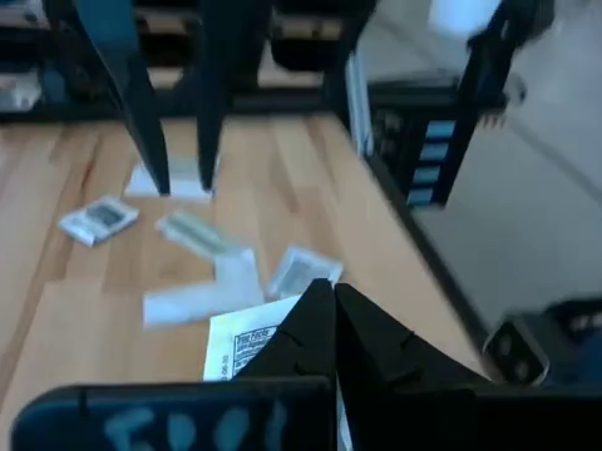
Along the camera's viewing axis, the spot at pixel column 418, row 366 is 64 mm out.
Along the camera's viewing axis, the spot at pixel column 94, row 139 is 491 mm out.
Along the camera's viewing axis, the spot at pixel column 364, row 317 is 84 mm out.
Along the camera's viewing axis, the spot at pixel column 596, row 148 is 2418 mm out.
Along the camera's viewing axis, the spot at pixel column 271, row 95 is 579 mm out.
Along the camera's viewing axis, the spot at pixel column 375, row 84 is 642 mm out.
